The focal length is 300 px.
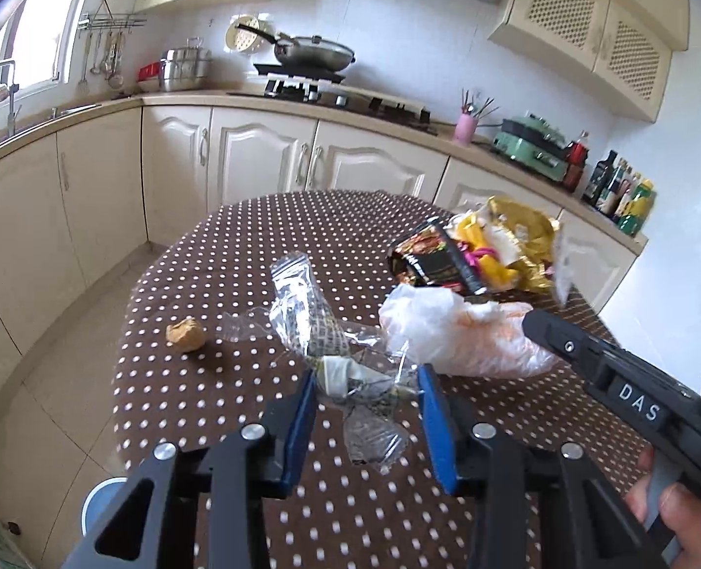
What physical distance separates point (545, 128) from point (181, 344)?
1111 millimetres

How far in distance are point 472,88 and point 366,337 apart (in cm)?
139.5

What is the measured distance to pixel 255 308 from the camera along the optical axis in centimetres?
21.8

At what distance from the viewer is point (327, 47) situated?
86.7 cm

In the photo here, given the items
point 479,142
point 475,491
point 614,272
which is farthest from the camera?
point 479,142

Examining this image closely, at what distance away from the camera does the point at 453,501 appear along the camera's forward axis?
12.6cm

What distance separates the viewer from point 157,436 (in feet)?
0.403

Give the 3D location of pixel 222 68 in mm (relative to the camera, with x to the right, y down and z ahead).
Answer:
(-691, -1148, 1191)

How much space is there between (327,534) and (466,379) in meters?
0.147

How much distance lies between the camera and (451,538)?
0.353 feet

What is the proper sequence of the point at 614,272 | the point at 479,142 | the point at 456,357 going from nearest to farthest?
the point at 456,357 → the point at 614,272 → the point at 479,142

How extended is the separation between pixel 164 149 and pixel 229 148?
34.3 cm

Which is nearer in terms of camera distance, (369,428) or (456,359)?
(369,428)

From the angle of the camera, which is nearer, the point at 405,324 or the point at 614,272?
the point at 405,324

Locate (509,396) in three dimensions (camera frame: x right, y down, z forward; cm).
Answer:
(12.1, 8.5, 19.6)

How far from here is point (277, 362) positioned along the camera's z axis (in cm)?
18.4

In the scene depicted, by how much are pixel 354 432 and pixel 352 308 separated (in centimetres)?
14.0

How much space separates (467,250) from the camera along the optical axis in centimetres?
27.6

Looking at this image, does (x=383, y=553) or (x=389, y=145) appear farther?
(x=389, y=145)

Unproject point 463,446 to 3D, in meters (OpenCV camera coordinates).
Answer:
(0.030, 0.043, 0.069)

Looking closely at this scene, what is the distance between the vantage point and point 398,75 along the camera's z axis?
1.109 m

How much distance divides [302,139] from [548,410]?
0.922m

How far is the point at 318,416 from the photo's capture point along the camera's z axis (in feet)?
0.520
